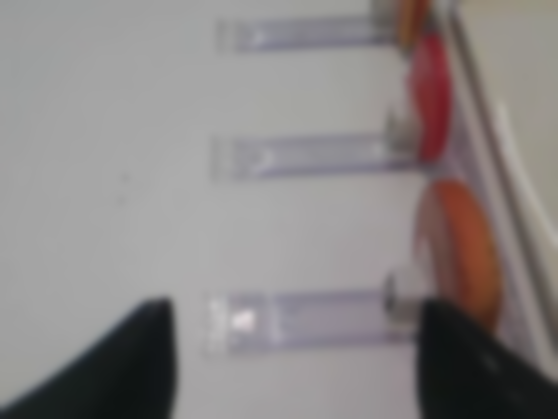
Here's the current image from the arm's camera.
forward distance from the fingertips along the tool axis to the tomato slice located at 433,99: 239 mm.
